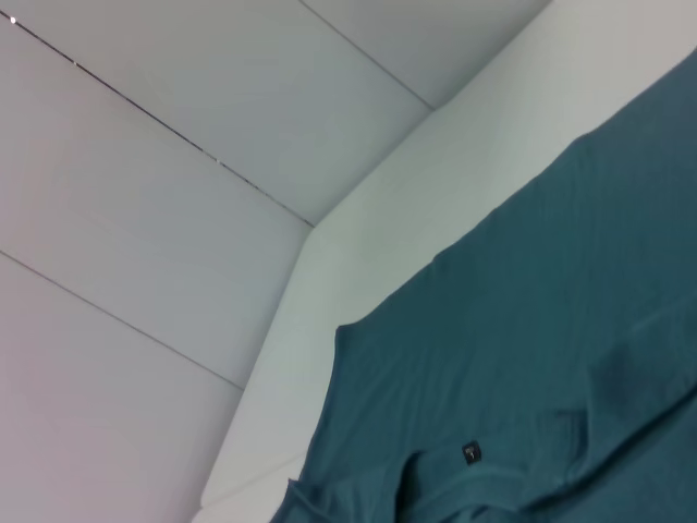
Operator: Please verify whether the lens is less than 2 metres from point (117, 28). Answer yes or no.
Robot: yes
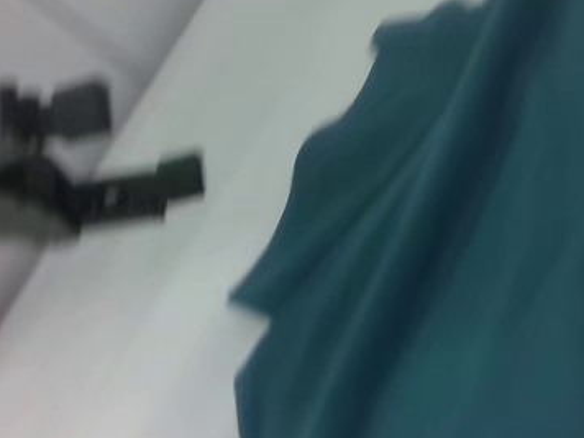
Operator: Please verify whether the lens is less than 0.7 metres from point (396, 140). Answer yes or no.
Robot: yes
